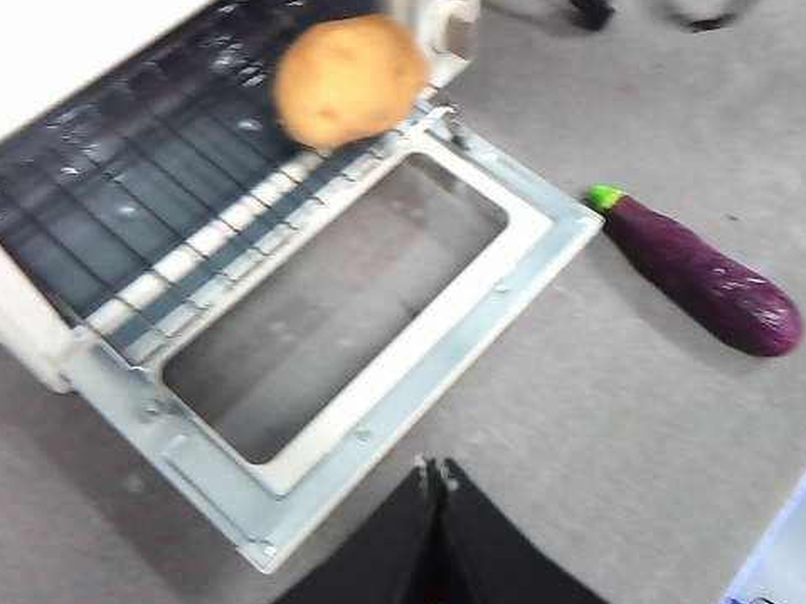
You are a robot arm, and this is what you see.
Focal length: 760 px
Please estimate how far the potato at (350, 79) lies ahead of the gripper tips along its pointing axis. Answer: 32.1 cm
lateral delta fingertips to the potato at (350, 79) Answer: left 4.6 cm
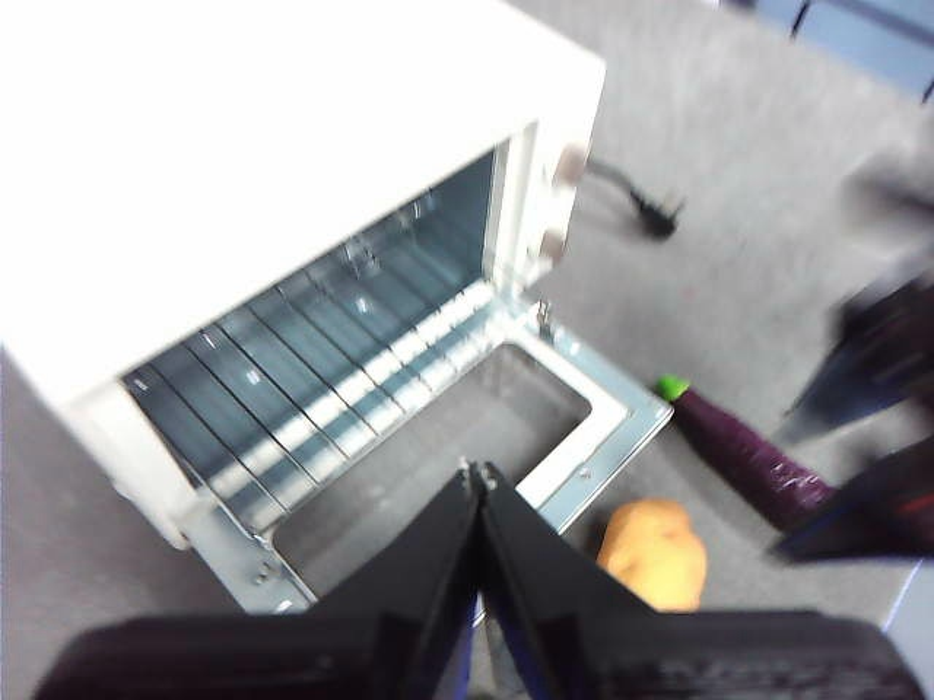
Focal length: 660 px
Please estimate how far the potato at (655, 550) lies ahead of the gripper tips along its pointing axis. Answer: 22.5 cm
lateral delta fingertips to the potato at (655, 550) Answer: right 10.5 cm
